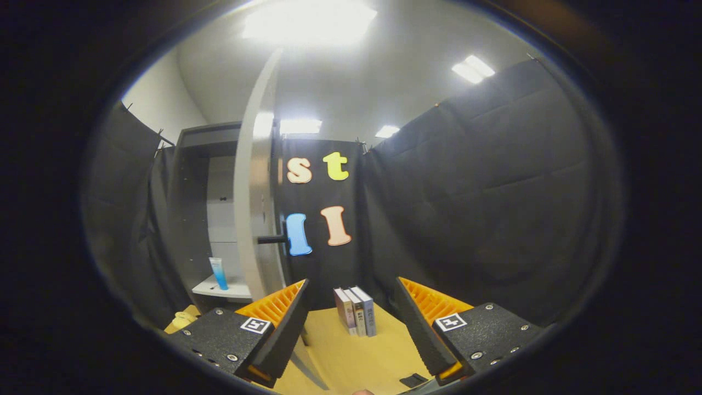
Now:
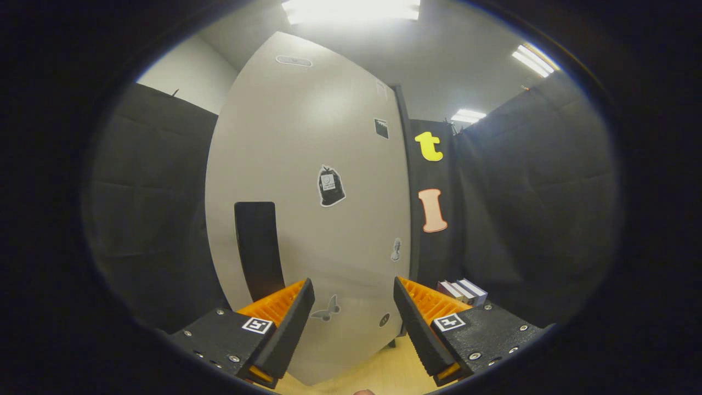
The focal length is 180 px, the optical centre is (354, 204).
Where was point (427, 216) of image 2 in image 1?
[331, 231]
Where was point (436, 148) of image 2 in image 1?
[342, 168]
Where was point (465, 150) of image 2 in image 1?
[371, 168]
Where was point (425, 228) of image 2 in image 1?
[330, 242]
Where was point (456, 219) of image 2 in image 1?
[360, 232]
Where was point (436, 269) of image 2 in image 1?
[347, 279]
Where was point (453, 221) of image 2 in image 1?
[357, 234]
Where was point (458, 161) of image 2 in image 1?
[364, 179]
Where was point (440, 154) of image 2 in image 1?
[345, 174]
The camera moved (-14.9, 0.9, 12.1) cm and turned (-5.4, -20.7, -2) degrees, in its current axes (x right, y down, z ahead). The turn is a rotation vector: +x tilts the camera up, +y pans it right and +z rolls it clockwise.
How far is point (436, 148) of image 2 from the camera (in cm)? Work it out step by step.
In image 1: (342, 168)
Lens distortion: too large to triangulate
Depth by eye ~ 92.6 cm
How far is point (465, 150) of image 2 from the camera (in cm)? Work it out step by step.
In image 1: (371, 168)
Lens distortion: too large to triangulate
Depth by eye ~ 87.0 cm
